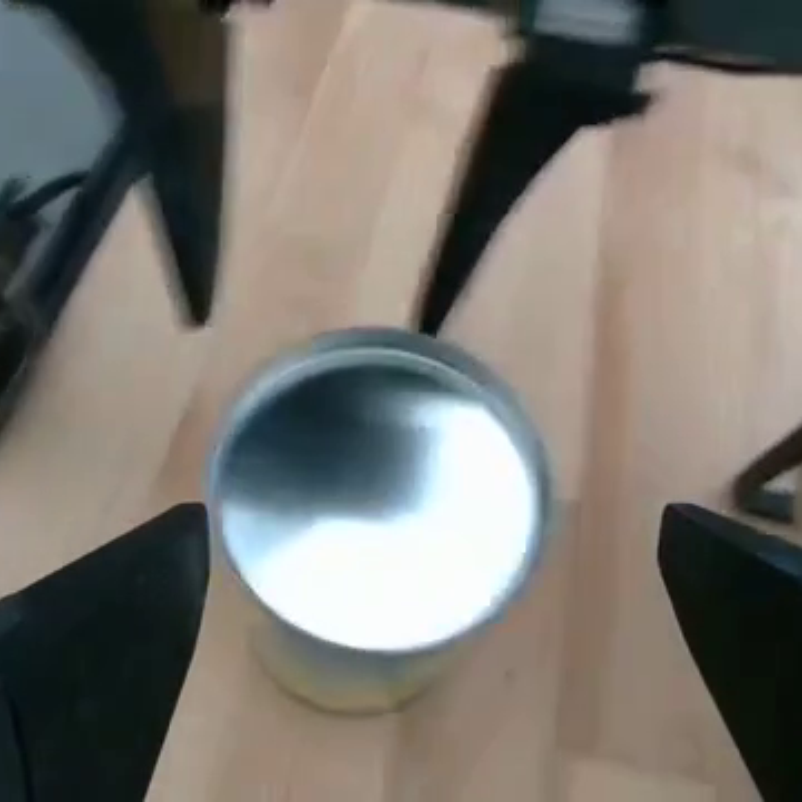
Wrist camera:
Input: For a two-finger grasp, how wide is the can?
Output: It measures about 69 millimetres.
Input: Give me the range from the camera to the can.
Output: Looks like 148 millimetres.
